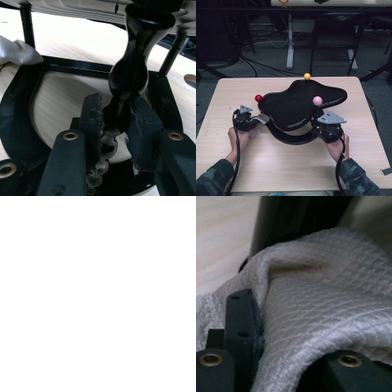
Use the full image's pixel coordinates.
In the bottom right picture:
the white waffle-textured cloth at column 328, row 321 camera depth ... 73 mm
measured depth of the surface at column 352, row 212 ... 192 mm
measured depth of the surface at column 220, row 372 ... 61 mm
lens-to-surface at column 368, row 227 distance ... 188 mm
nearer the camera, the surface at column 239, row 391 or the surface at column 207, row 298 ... the surface at column 239, row 391
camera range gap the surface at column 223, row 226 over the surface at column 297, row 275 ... 67 mm
